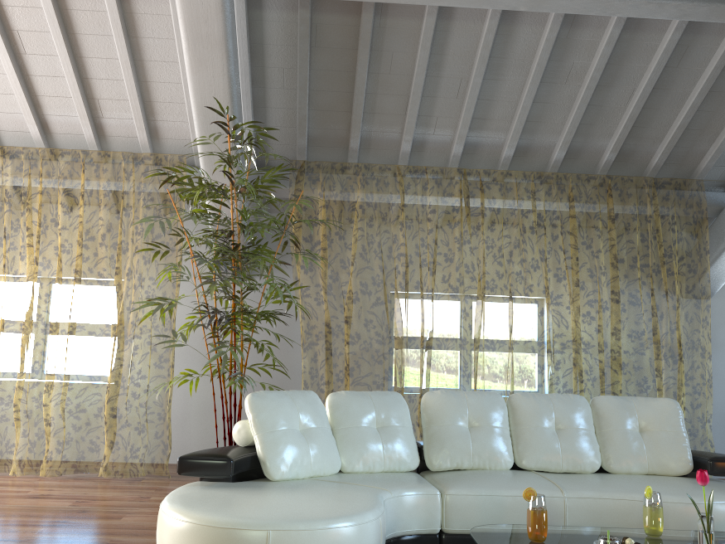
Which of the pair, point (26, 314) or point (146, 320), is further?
point (26, 314)

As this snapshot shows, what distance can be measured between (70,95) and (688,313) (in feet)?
31.4

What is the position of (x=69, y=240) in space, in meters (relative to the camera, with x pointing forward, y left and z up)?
(13.36, 5.38, 0.57)

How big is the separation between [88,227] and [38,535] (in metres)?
10.5

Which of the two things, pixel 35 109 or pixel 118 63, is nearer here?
pixel 118 63

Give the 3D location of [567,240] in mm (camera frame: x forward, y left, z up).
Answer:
(11615, -3216, 490)

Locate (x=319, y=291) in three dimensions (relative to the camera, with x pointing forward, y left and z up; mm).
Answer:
(12241, 720, -324)

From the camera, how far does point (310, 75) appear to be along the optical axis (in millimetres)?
5438

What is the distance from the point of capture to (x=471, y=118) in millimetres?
5737

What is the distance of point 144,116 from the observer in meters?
5.73

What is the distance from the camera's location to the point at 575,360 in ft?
47.5

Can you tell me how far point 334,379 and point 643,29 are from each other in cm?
798

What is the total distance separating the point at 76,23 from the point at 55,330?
1567 centimetres

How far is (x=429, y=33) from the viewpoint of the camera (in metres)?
5.06

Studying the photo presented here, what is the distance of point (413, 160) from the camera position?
623cm

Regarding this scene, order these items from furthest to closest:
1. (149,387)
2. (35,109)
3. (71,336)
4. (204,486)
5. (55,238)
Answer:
(71,336), (55,238), (149,387), (35,109), (204,486)

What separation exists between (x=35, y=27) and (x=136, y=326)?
26.1 feet

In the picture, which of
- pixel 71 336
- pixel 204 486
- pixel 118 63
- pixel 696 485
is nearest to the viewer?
pixel 204 486

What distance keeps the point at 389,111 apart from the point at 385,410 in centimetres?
272

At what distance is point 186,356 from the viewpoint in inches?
260

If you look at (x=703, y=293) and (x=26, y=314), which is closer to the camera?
(x=703, y=293)

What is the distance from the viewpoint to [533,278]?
37.3ft

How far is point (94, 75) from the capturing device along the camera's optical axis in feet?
17.8
